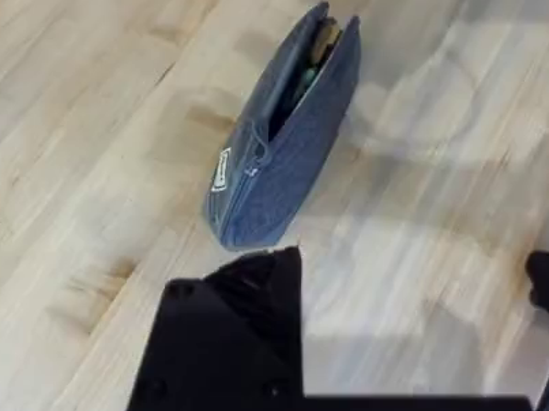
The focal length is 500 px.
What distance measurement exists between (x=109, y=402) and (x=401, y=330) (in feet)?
0.83

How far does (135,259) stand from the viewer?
1.482 ft

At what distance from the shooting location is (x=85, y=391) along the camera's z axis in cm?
41.7

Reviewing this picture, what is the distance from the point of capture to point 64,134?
0.49 metres

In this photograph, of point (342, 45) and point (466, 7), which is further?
point (466, 7)

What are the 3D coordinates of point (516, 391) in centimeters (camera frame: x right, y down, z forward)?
(20.4, 15.7, 40.2)

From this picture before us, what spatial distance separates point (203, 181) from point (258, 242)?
0.288 feet

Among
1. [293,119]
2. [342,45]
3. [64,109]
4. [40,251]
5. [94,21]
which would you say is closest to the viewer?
[293,119]

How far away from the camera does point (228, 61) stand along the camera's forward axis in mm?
514

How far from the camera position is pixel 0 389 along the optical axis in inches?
16.56

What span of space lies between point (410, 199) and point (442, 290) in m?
0.09

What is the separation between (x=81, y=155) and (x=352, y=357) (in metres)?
0.31

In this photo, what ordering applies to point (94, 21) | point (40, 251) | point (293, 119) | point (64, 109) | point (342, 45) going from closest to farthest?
1. point (293, 119)
2. point (342, 45)
3. point (40, 251)
4. point (64, 109)
5. point (94, 21)

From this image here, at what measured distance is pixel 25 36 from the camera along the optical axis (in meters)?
0.53

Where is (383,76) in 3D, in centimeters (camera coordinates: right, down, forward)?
(11.1, -13.1, 50.3)

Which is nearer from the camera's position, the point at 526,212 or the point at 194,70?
the point at 526,212

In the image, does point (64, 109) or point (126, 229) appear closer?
point (126, 229)

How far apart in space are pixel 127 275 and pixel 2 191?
5.80 inches

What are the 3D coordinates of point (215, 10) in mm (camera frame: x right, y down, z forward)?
(-61, -206, 535)

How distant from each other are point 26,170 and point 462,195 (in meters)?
0.41

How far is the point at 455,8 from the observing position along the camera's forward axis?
526 mm

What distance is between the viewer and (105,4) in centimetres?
54.2

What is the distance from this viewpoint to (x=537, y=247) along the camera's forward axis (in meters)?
0.44
